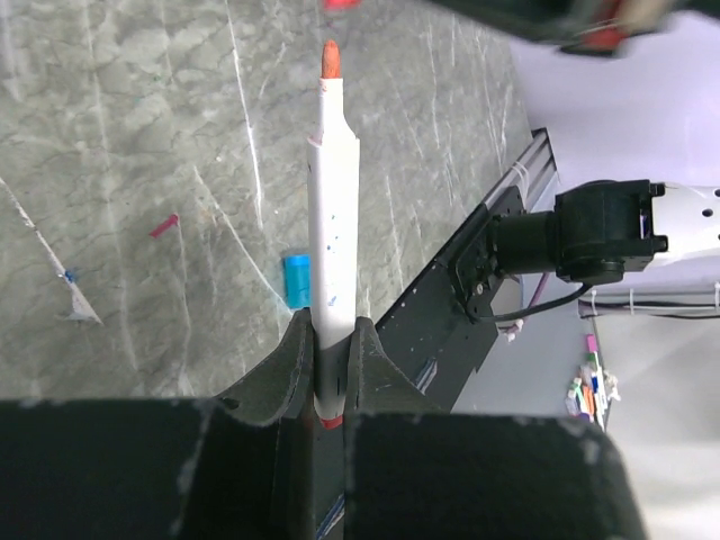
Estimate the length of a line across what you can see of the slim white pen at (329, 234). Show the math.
Real size ≈ 1.2 cm
Edge pixels: (309, 234), (357, 234)
Size in pixels = 357 - 309 = 48 px
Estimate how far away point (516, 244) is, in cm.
43.3
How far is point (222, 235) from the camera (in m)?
0.229
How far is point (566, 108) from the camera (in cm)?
63.6
